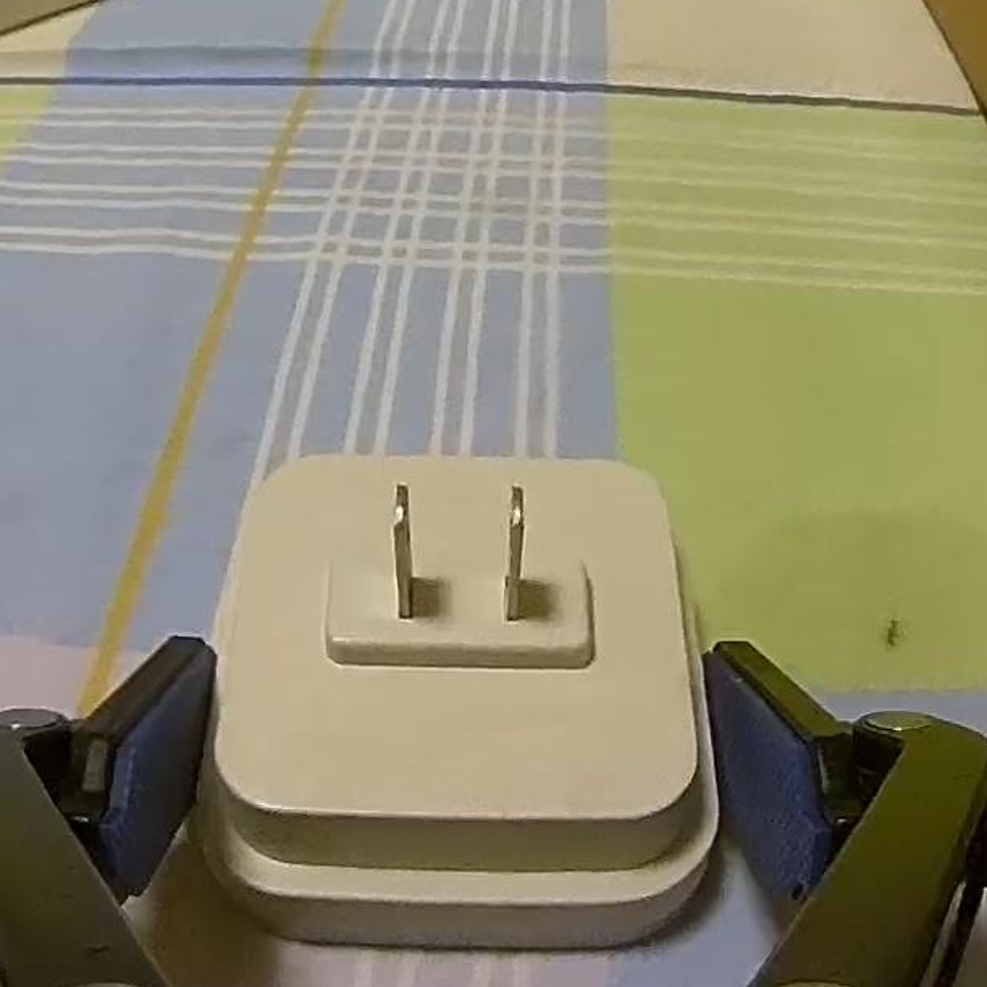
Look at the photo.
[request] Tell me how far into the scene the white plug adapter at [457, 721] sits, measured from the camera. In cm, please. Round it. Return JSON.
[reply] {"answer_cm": 12}
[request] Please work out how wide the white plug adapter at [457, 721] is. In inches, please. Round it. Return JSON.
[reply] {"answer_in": 2}
